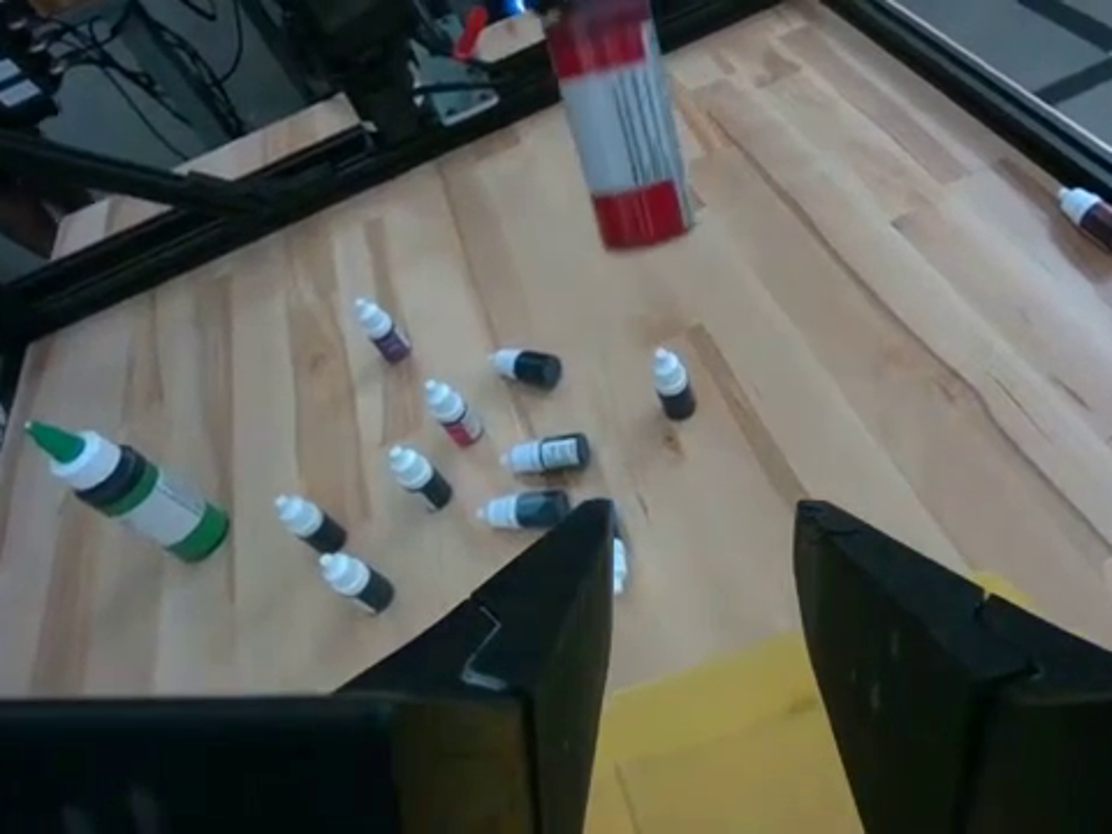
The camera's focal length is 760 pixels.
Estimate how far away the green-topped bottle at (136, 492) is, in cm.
39.0
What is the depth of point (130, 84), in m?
1.476
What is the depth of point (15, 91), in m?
1.416
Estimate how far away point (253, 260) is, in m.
0.615
